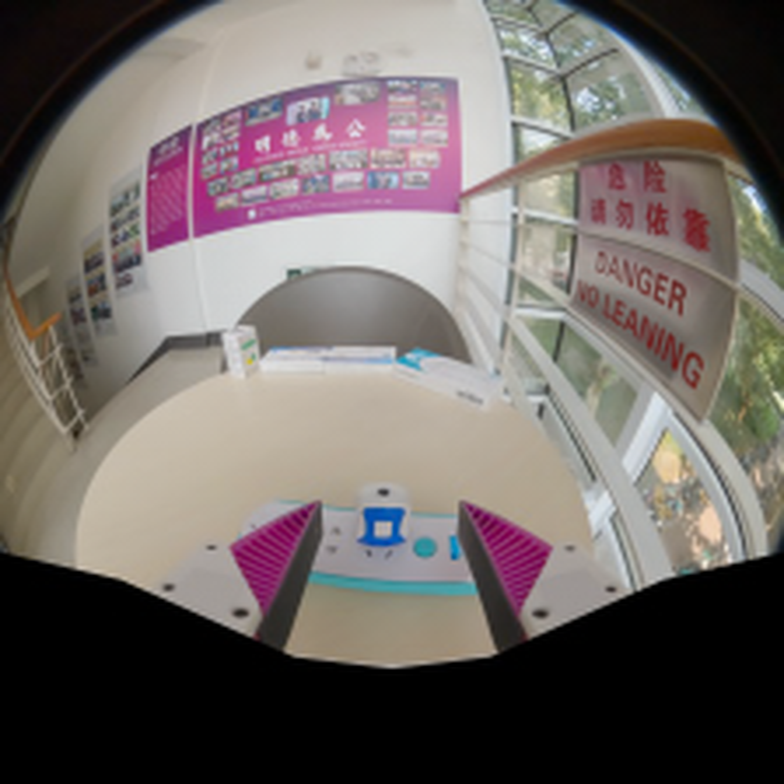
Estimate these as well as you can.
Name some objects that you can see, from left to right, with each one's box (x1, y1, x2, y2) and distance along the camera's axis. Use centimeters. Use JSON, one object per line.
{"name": "white box", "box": [224, 326, 259, 378], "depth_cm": 44.8}
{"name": "gray chair", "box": [238, 266, 469, 364], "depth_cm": 106.7}
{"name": "white and teal tray", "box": [242, 500, 476, 595], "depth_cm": 18.5}
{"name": "white box", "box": [259, 346, 326, 371], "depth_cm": 48.2}
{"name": "white box", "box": [322, 346, 396, 374], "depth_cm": 48.1}
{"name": "blue and white device", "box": [357, 483, 410, 550], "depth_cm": 17.2}
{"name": "white box", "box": [396, 350, 504, 410], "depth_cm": 44.1}

